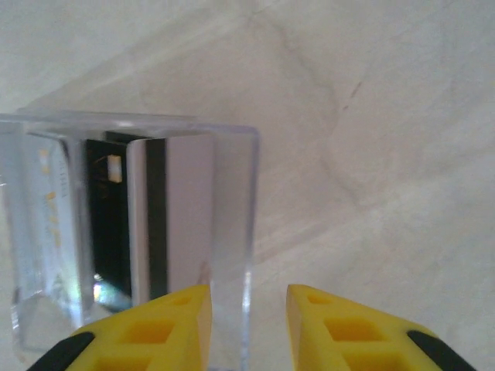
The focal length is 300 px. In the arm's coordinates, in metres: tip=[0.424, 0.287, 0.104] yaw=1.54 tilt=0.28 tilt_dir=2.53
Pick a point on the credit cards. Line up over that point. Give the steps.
Credit cards: pixel (182, 209)
Going straight down, the gripper lands at: (224, 214)
Offset right in the image ~ -0.021 m
Offset up in the image ~ 0.019 m
Image right, in the arm's axes = (cos(yaw), sin(yaw)) = (cos(1.54), sin(1.54)) = (0.031, 1.000)
Image up, in the arm's axes = (-sin(yaw), cos(yaw)) = (-1.000, 0.031)
Move = offset right * image right + offset up * image up = -0.021 * (0.031, 1.000) + 0.019 * (-1.000, 0.031) = (-0.020, -0.020) m
Goal = tip + move = (0.424, 0.287) + (-0.020, -0.020) = (0.404, 0.267) m
Length of the move = sqrt((-0.020)**2 + (-0.020)**2) = 0.028 m
Lined up already (within 0.02 m)? 0.028 >= 0.02, so no
